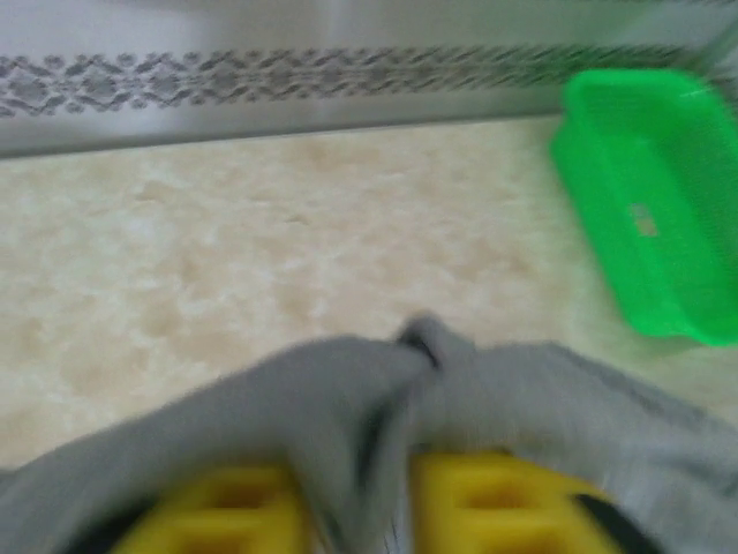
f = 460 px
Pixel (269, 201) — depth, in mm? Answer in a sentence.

In camera coordinates, pixel (269, 201) has a depth of 514 millimetres.

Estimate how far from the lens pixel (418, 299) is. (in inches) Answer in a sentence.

Along the camera's viewing axis, pixel (418, 299) is 20.2 inches out.

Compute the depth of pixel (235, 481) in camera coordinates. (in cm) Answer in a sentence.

The depth of pixel (235, 481) is 7.0 centimetres.

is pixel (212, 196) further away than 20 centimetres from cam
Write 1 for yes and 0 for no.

1

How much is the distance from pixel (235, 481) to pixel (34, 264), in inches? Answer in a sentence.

From pixel (235, 481) to pixel (34, 264) it is 18.2 inches.

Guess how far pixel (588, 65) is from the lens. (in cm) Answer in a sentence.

The estimated depth of pixel (588, 65) from the camera is 63.7 centimetres.

